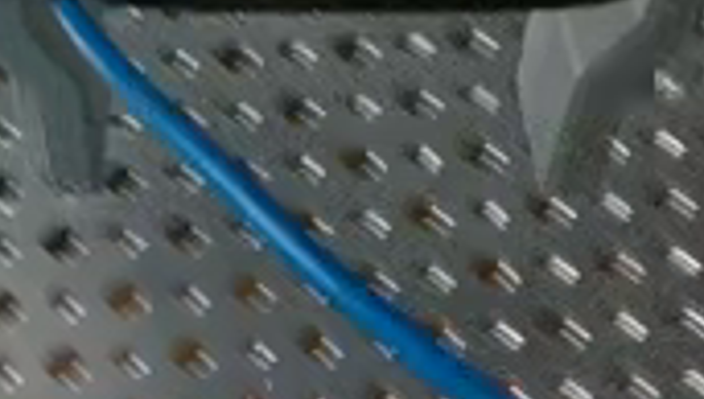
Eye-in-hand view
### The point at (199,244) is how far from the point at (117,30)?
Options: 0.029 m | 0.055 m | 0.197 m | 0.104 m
0.055 m

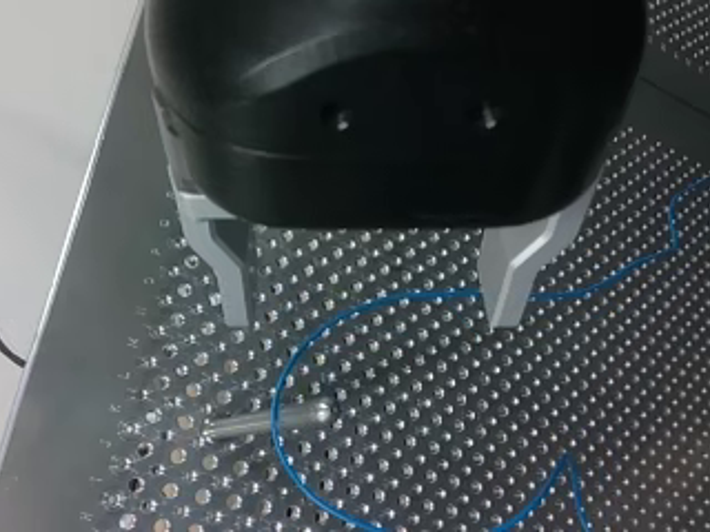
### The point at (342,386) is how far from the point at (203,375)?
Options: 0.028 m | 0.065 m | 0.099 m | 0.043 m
0.099 m

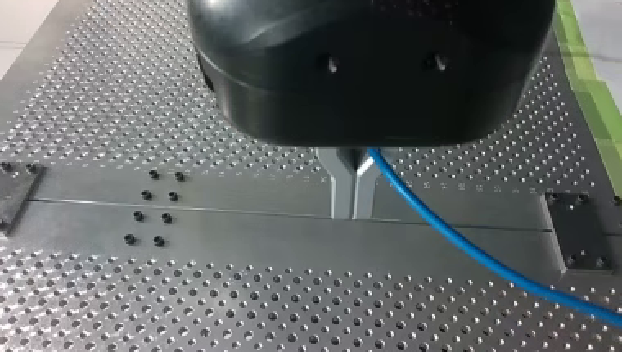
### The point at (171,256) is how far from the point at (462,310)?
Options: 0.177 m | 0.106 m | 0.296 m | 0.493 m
0.296 m

